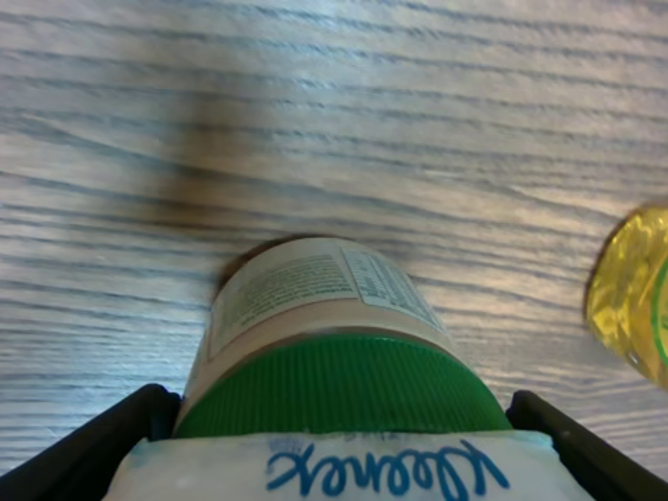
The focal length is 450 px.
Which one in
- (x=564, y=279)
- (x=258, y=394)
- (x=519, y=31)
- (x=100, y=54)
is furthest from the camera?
(x=564, y=279)

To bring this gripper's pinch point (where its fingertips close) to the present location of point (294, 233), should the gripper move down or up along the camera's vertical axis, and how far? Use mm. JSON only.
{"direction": "up", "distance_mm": 39}

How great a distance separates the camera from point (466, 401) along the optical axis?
79 millimetres

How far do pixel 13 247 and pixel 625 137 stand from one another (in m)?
0.193

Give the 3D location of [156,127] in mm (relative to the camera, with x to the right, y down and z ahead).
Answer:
(-47, -33, 120)

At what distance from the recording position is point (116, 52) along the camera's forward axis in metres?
0.113

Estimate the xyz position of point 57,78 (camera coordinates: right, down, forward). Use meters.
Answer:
(-0.069, -0.043, 0.112)

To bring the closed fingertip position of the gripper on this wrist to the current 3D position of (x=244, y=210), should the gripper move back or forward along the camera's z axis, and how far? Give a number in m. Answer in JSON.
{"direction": "forward", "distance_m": 0.037}

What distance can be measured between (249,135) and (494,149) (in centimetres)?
7.7

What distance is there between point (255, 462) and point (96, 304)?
9.1cm

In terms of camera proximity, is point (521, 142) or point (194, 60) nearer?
point (194, 60)

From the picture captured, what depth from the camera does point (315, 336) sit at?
0.087m

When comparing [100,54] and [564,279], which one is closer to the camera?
[100,54]

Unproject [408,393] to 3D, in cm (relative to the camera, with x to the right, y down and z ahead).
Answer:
(1.3, 2.4, 7.6)

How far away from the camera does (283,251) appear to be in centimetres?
13.0

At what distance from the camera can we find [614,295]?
158mm

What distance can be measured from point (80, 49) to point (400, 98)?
0.279 ft

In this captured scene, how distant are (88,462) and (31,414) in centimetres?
9.1

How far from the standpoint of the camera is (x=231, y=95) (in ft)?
0.401

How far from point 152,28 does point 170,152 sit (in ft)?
0.101

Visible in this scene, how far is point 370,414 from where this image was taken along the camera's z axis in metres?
0.070

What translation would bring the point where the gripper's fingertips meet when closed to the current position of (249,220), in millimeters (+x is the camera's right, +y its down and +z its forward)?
(-25, -43, 38)

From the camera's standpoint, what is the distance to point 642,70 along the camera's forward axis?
0.485ft

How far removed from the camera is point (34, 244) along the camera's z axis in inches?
4.80

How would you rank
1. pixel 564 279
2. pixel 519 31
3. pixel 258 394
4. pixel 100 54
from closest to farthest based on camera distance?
pixel 258 394 < pixel 100 54 < pixel 519 31 < pixel 564 279

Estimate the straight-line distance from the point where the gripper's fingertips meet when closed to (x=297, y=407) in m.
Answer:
0.025

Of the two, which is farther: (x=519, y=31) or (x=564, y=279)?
(x=564, y=279)
